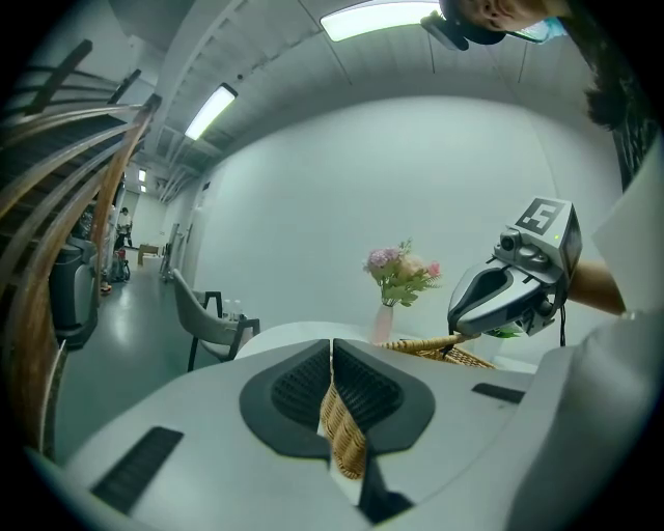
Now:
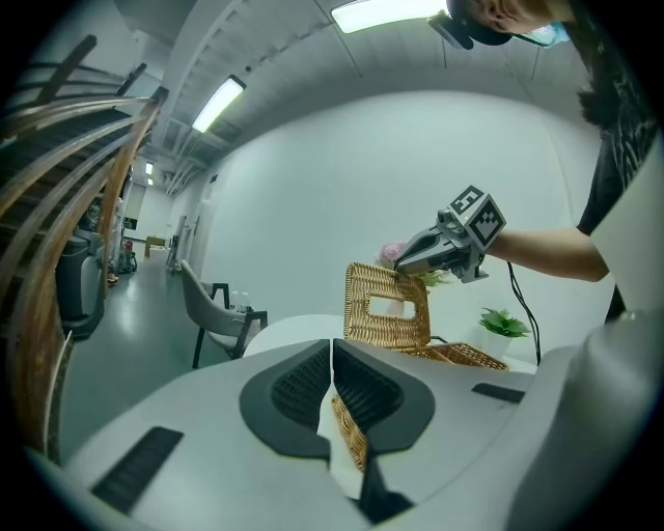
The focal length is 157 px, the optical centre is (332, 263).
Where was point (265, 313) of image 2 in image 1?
[257, 321]
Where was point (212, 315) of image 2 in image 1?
[204, 324]
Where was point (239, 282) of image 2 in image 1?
[231, 291]
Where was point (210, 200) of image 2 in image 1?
[202, 208]
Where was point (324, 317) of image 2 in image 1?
[315, 324]
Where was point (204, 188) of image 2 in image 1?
[197, 195]
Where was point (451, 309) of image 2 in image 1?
[442, 312]
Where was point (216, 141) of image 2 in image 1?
[208, 148]
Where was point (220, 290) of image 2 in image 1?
[213, 299]
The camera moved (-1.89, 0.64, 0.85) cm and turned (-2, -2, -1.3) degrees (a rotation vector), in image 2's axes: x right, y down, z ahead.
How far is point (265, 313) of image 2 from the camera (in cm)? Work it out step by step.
Same point in image 1: (257, 321)
Lens distortion: small
With the camera's turn undone = (257, 321) rotated by (2, 2, 1.3) degrees = (263, 312)
Disparity in x = 263 - 265 = -2 px, too small to triangulate
Depth ≈ 72.6 cm
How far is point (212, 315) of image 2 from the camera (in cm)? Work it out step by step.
Same point in image 1: (204, 324)
Lens distortion: too large to triangulate
Depth ≈ 55.8 cm
